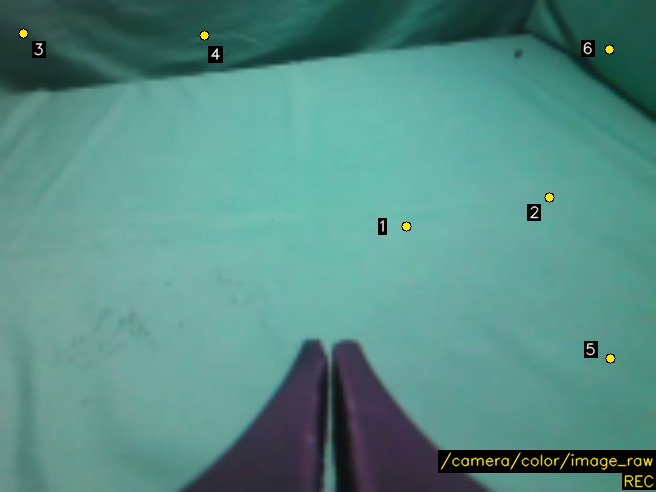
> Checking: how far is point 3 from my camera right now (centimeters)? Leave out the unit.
67.7
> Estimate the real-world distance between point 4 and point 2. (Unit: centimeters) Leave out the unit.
50.9
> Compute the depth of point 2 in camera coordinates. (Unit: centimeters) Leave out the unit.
37.1
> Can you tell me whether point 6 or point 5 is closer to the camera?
point 5
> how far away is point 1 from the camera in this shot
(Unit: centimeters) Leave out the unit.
36.5
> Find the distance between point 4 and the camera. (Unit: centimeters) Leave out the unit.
67.9
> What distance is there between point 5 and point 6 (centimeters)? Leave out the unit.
35.3
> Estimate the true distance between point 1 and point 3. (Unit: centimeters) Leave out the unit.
61.7
